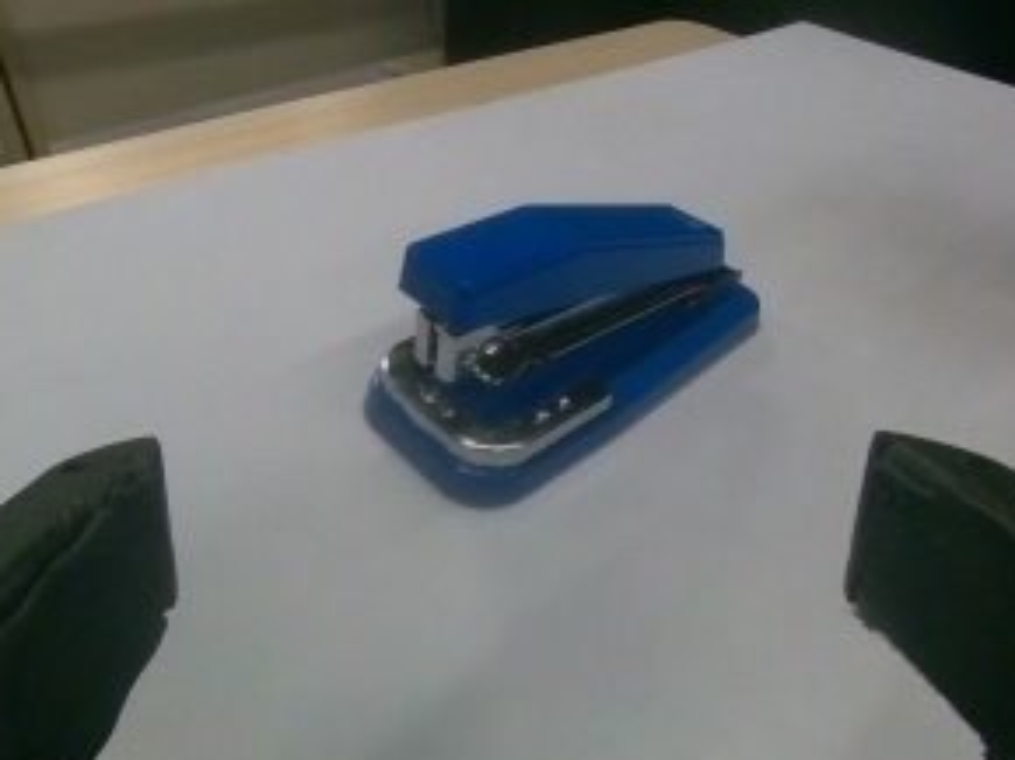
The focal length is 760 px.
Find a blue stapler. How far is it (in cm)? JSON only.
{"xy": [551, 295], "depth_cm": 18.8}
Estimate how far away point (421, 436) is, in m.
0.201
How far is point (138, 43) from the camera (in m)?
1.288
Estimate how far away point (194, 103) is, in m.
1.403
